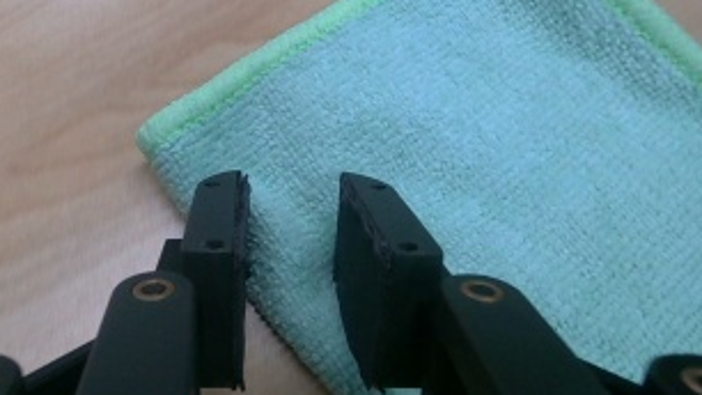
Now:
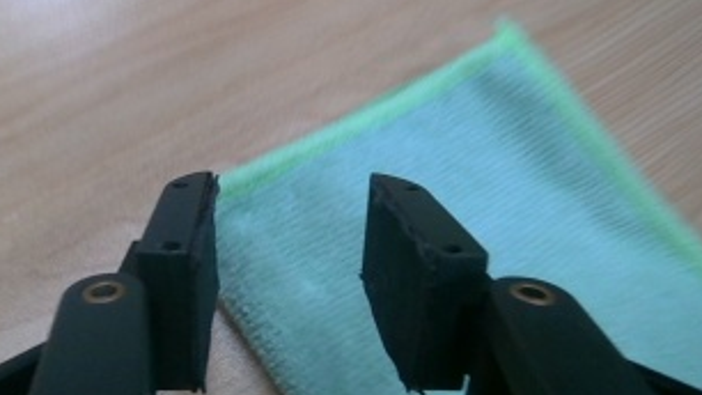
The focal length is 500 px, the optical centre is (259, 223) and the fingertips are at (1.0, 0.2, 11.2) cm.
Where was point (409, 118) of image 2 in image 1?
[394, 1]
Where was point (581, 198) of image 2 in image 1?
[612, 66]
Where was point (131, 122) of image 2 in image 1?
[115, 4]
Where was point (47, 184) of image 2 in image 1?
[23, 74]
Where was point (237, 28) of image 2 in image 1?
out of view
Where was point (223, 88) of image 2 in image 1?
out of view
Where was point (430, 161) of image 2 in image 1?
[425, 49]
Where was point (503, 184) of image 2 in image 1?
[516, 64]
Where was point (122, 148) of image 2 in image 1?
[106, 31]
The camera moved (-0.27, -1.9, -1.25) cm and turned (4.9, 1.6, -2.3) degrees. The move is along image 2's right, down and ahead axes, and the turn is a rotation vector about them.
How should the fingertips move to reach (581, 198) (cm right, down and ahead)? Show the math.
Same point in image 1: (612, 66)
Lens distortion: small
Without the rotation = (612, 66) rotated by (-4.9, -1.6, 2.3) degrees = (589, 128)
Shift in y = 128 - 198 = -70 px
Pixels from centre = 128 - 223 = -95 px
Depth = (focal length * move down - pixels from centre * move ahead) / shift = (500 * (-1.9) - (-95) * (-1.25)) / (-70) = (-950 - 118.75) / (-70) = -1068.75 / (-70) = 15.3 cm
Right of the camera ≈ 10.0 cm
Down from the camera ≈ -0.8 cm
From the fingertips = (right, down, depth) - fingertips = (10.0, -0.8, 15.3) - (1.0, 0.2, 11.2) = (9.0, -1.0, 4.1) cm
If I closed now, would that point be between the fingertips? no
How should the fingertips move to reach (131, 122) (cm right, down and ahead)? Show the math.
Same point in image 1: (115, 4)
Lens distortion: small
Without the rotation = (115, 4) rotated by (-4.9, -1.6, 2.3) degrees = (113, 46)
Shift in y = 46 - 122 = -76 px
Pixels from centre = 46 - 223 = -177 px
Depth = (focal length * move down - pixels from centre * move ahead) / shift = (500 * (-1.9) - (-177) * (-1.25)) / (-76) = (-950 - 221.25) / (-76) = -1171.25 / (-76) = 15.4 cm
Right of the camera = (x - centre x) * depth / focal length = (131 - 259) * 15.4 / 500 = -3.9 cm
Down from the camera = (y - centre y) * depth / focal length = (122 - 223) * 15.4 / 500 = -3.1 cm
From the fingertips = (right, down, depth) - fingertips = (-3.9, -3.1, 15.4) - (1.0, 0.2, 11.2) = (-4.9, -3.3, 4.2) cm
If I closed now, would that point be between the fingertips? no
